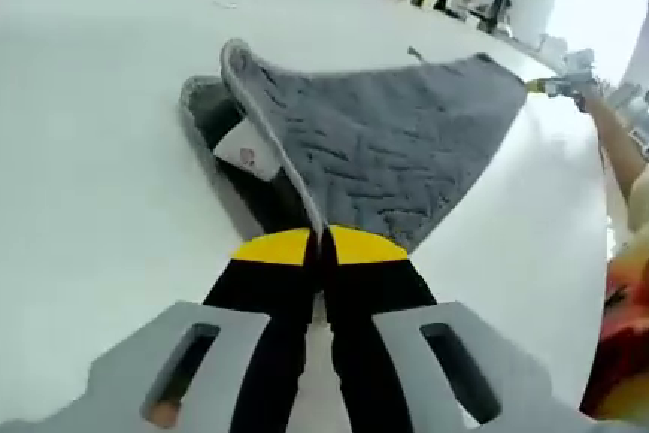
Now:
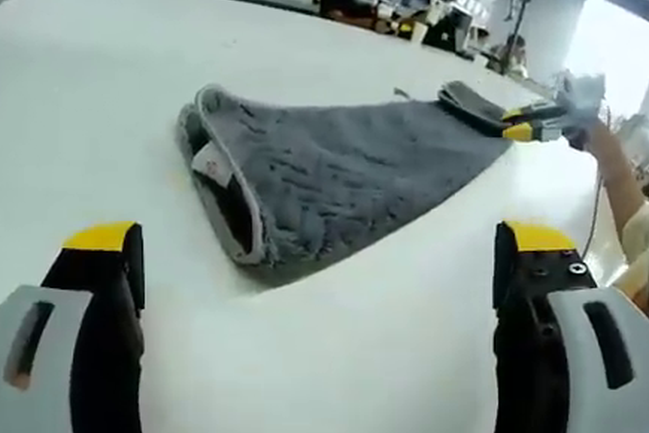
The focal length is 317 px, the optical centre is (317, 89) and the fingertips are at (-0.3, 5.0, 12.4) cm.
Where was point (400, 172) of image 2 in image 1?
[437, 147]
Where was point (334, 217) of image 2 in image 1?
[393, 212]
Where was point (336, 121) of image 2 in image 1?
[362, 91]
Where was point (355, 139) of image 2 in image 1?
[386, 112]
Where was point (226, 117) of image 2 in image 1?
[251, 84]
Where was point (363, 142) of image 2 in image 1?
[394, 115]
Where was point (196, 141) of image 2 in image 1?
[214, 122]
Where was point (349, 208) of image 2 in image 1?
[404, 198]
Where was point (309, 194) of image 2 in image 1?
[356, 184]
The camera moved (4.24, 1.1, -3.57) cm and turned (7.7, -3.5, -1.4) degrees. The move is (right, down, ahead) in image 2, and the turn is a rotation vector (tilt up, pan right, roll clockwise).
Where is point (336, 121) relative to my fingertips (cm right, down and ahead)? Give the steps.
Match in image 1: (362, 91)
Lens distortion: small
Corrected for the turn = (362, 91) rotated by (-7.7, 3.5, 1.4) degrees = (382, 136)
Disparity in x = 382 - 336 = 46 px
Pixels from centre = 382 - 317 = 65 px
Depth = (focal length * move right - pixels from centre * move ahead) / disparity = (317 * 4.24 - 65 * (-3.57)) / 46 = (1344.08 - (-232.05)) / 46 = 1576.13 / 46 = 34.3 cm
Right of the camera = (x - centre x) * depth / focal length = (336 - 317) * 34.3 / 317 = 2.1 cm
Down from the camera = (y - centre y) * depth / focal length = (121 - 89) * 34.3 / 317 = 3.5 cm
Offset = (right, down, depth) - fingertips = (2.1, 3.5, 34.3) - (-0.3, 5.0, 12.4) = (2.4, -1.5, 21.9) cm
Would the fingertips close on that exact spot? no
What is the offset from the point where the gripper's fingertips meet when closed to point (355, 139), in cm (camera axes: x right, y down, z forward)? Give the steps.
Match in image 1: (386, 112)
Lens distortion: small
Corrected for the turn = (386, 112) rotated by (-7.7, 3.5, 1.4) degrees = (407, 158)
Disparity in x = 407 - 355 = 52 px
Pixels from centre = 407 - 317 = 90 px
Depth = (focal length * move right - pixels from centre * move ahead) / disparity = (317 * 4.24 - 90 * (-3.57)) / 52 = (1344.08 - (-321.3)) / 52 = 1665.38 / 52 = 32.0 cm
Right of the camera = (x - centre x) * depth / focal length = (355 - 317) * 32.0 / 317 = 3.8 cm
Down from the camera = (y - centre y) * depth / focal length = (139 - 89) * 32.0 / 317 = 5.0 cm
Offset = (right, down, depth) - fingertips = (3.8, 5.0, 32.0) - (-0.3, 5.0, 12.4) = (4.1, 0.0, 19.6) cm
Would the fingertips close on that exact spot? no
